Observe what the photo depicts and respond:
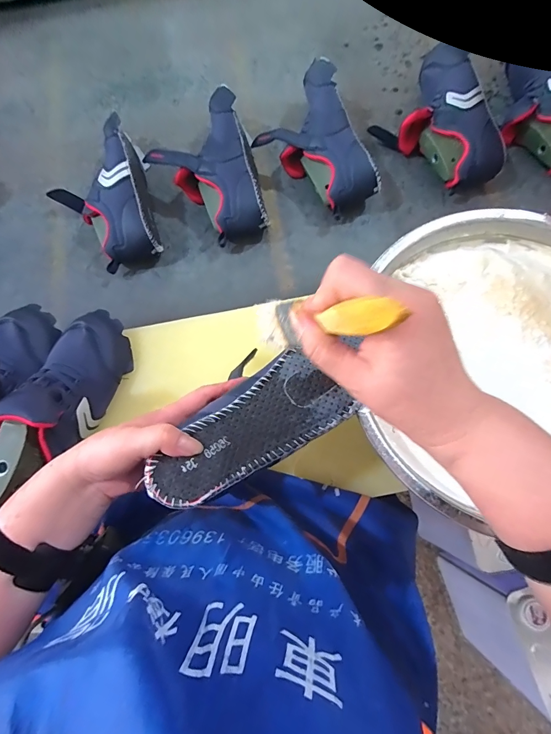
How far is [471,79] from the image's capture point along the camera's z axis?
53.4cm

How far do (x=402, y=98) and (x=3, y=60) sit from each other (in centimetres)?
76.5

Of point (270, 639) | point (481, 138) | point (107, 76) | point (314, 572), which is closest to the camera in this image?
point (270, 639)

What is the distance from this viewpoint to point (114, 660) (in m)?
0.16

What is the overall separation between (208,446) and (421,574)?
41.47 inches

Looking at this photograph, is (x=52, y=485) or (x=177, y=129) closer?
(x=52, y=485)

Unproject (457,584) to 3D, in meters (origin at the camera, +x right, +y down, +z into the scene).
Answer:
(0.528, 0.631, 1.025)

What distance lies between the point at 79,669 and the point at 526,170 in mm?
814

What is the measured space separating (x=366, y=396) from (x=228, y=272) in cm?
40.1

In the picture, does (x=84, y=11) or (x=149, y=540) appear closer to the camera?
(x=149, y=540)

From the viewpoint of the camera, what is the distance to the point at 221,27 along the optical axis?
2.229ft

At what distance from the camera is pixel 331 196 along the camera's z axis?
1.742ft

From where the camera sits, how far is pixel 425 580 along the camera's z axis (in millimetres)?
1047

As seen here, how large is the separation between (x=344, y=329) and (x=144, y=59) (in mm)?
782

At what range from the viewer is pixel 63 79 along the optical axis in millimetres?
670

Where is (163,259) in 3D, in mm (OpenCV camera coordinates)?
(-177, -171, 561)

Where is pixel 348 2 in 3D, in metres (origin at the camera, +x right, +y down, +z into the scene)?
(0.143, -0.712, 0.692)

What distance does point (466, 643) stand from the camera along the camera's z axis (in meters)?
1.01

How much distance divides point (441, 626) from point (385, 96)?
1.32 m

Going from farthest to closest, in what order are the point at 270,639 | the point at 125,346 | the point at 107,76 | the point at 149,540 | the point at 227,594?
the point at 107,76, the point at 125,346, the point at 149,540, the point at 227,594, the point at 270,639

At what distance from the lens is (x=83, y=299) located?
54.2cm

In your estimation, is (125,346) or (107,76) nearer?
(125,346)

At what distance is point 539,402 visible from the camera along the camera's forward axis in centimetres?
37.9
